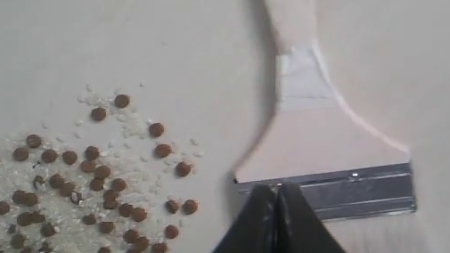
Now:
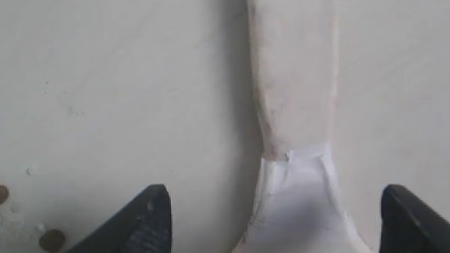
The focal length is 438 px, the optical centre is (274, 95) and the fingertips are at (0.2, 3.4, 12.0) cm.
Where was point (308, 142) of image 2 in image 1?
[303, 40]
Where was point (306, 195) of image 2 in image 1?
[306, 75]
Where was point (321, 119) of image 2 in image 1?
[308, 24]
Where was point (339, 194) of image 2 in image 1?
[328, 73]
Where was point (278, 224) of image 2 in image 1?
[292, 96]
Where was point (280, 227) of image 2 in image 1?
[293, 99]
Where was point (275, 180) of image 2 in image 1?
[285, 67]
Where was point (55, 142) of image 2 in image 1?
[155, 63]
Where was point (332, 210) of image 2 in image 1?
[324, 84]
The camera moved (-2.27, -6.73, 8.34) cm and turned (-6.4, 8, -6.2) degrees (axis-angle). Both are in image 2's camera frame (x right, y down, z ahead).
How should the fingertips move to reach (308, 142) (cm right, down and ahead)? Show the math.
Same point in image 1: (303, 40)
Lens distortion: small
With the camera's turn undone = (303, 40) rotated by (6.4, -8, 6.2) degrees = (250, -10)
Shift in y = -10 - 142 = -152 px
Pixels from centre = -10 - 95 = -105 px
Depth = (focal length * move down - pixels from centre * move ahead) / shift = (438 * (-6.73) - (-105) * 8.34) / (-152) = (-2947.74 - (-875.7)) / (-152) = -2072.04 / (-152) = 13.6 cm
Right of the camera = (x - centre x) * depth / focal length = (308 - 274) * 13.6 / 438 = 1.1 cm
Down from the camera = (y - centre y) * depth / focal length = (142 - 95) * 13.6 / 438 = 1.5 cm
From the fingertips = (right, down, depth) - fingertips = (1.1, 1.5, 13.6) - (0.2, 3.4, 12.0) = (0.9, -1.9, 1.6) cm
Would closing now pinch that exact spot? no
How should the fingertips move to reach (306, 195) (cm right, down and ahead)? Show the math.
Same point in image 1: (306, 75)
Lens distortion: small
With the camera's turn undone = (306, 75) rotated by (6.4, -8, 6.2) degrees = (249, 26)
Shift in y = 26 - 195 = -169 px
Pixels from centre = 26 - 95 = -69 px
Depth = (focal length * move down - pixels from centre * move ahead) / shift = (438 * (-6.73) - (-69) * 8.34) / (-169) = (-2947.74 - (-575.46)) / (-169) = -2372.28 / (-169) = 14.0 cm
Right of the camera = (x - centre x) * depth / focal length = (306 - 274) * 14.0 / 438 = 1.0 cm
Down from the camera = (y - centre y) * depth / focal length = (195 - 95) * 14.0 / 438 = 3.2 cm
From the fingertips = (right, down, depth) - fingertips = (1.0, 3.2, 14.0) - (0.2, 3.4, 12.0) = (0.8, -0.2, 2.0) cm
Would closing now pinch that exact spot? no
